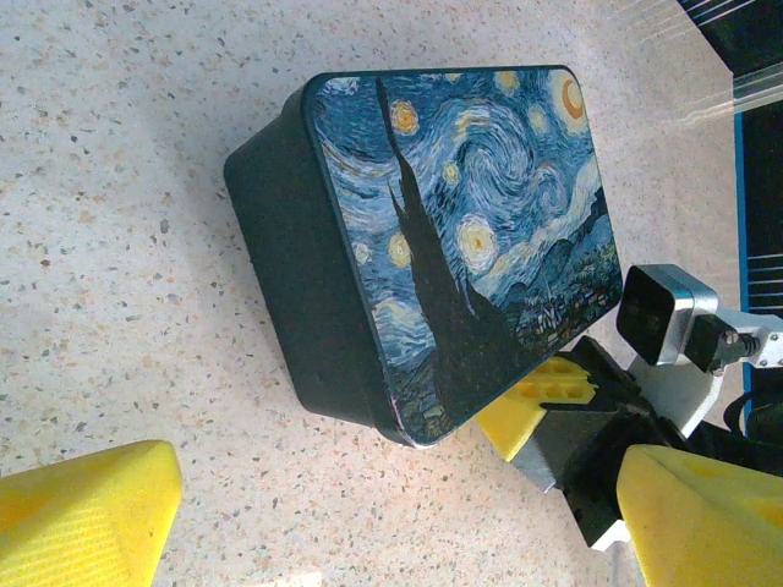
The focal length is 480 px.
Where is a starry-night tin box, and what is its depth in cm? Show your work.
Pixel: (422, 214)
Endpoints: (388, 72), (467, 418)
Span in pixels = sqrt((467 - 388)**2 + (418 - 72)**2) = 355 px
Actual span ~ 12.6 cm
Depth = focal length * actual span / span in pixels = 480 * 12.6 / 355 = 17.0 cm
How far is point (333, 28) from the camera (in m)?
0.243
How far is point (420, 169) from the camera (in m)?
0.170
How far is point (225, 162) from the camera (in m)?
0.198
